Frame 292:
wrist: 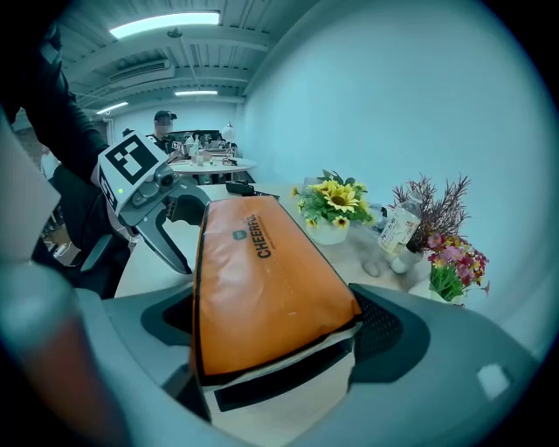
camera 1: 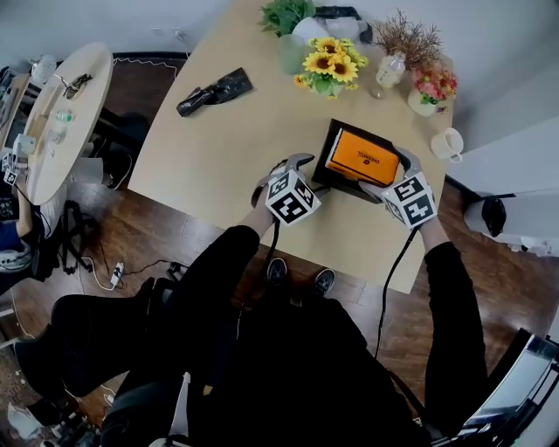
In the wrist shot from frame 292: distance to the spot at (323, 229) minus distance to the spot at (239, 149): -12ft
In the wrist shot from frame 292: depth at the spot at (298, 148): 4ft
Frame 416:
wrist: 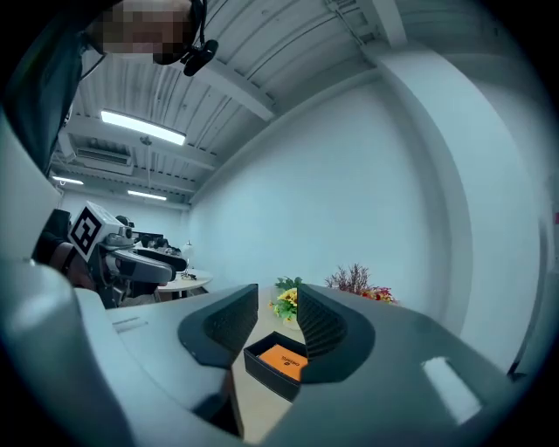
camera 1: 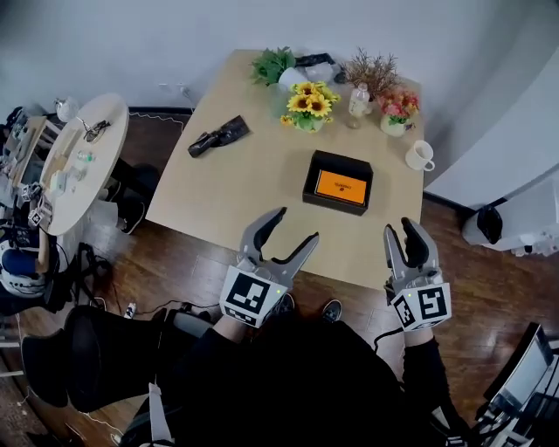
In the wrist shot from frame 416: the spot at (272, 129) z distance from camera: 5ft
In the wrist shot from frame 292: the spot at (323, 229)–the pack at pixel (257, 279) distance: 1ft
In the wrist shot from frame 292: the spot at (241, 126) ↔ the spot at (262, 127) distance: 7ft
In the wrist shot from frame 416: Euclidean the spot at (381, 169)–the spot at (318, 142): 2ft
